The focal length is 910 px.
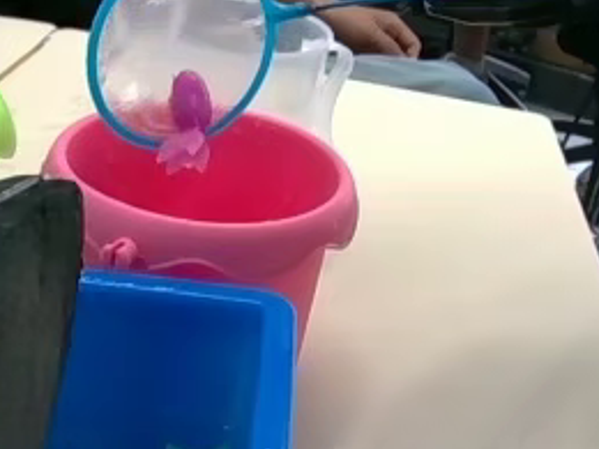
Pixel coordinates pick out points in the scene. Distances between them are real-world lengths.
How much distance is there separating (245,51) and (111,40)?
0.050 metres

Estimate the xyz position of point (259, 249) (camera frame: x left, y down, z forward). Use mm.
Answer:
(14, 9, 317)

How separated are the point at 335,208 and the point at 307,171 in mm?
47

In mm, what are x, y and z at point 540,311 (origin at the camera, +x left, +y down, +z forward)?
(-124, 45, 464)

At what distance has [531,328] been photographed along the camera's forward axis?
44.9cm

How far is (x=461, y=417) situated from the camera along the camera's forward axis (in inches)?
14.89

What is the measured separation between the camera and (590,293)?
0.487 m

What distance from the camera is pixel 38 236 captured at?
0.274ft

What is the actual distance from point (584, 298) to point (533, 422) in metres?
0.122

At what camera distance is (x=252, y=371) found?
11.08 inches

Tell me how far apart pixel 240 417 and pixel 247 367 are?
0.016 m

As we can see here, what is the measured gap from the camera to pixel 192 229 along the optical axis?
12.24 inches

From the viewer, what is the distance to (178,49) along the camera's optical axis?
1.144 feet

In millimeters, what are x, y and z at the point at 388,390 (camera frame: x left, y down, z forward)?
(-38, 70, 386)

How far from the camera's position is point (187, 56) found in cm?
34.9

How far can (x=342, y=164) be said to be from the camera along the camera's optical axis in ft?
1.165
